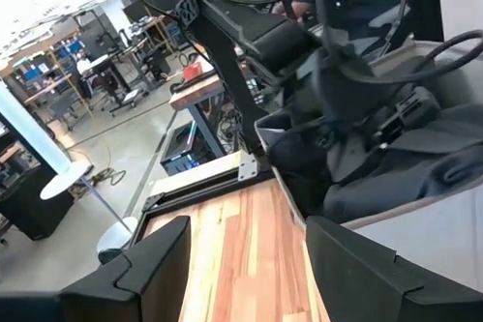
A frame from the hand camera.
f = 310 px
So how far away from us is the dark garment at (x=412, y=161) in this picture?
12.3 inches
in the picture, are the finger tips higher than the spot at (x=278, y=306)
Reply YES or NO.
YES
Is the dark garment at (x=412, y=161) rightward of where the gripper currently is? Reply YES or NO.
YES
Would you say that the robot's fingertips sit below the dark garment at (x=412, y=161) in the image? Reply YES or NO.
YES
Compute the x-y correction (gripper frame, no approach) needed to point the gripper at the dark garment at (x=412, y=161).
7.0 inches to the right, 1.4 inches down
